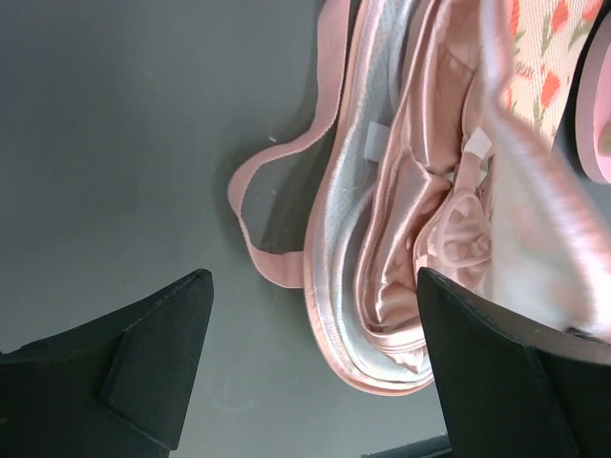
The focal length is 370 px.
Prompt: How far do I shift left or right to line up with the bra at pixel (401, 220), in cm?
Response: Estimate: 4.8 cm right.

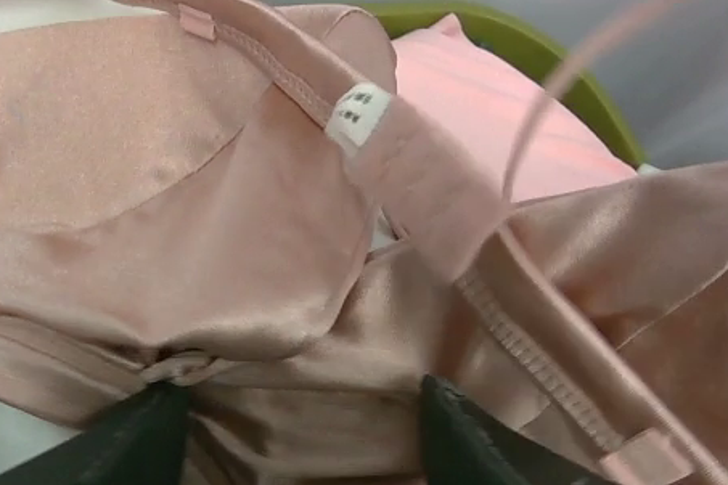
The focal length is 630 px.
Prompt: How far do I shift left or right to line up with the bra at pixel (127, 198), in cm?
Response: Estimate: 4.1 cm left.

